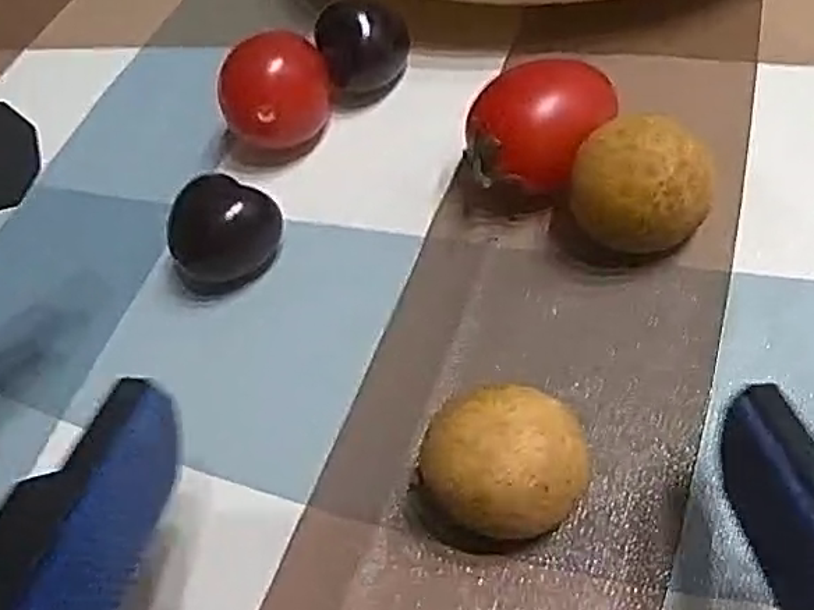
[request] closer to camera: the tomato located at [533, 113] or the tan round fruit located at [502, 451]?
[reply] The tan round fruit
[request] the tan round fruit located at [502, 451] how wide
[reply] About 2.6 centimeters
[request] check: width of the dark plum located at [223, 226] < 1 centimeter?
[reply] No
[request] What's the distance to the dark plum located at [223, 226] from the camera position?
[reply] About 17.6 centimeters
